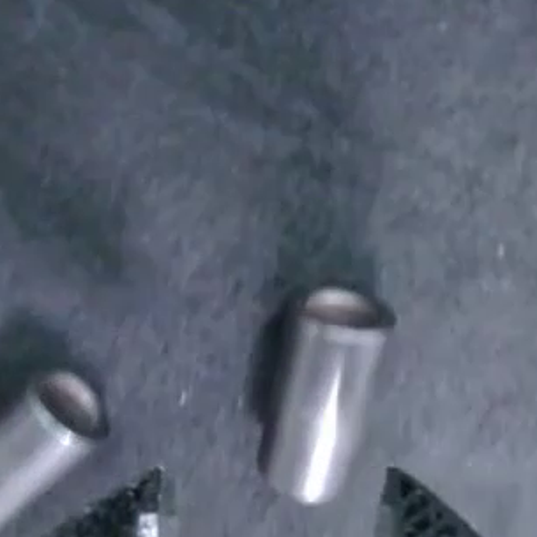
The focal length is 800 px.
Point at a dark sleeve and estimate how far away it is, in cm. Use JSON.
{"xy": [322, 393], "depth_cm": 13.8}
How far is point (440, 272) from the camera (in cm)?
14.2
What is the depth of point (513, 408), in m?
0.155
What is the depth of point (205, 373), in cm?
15.3
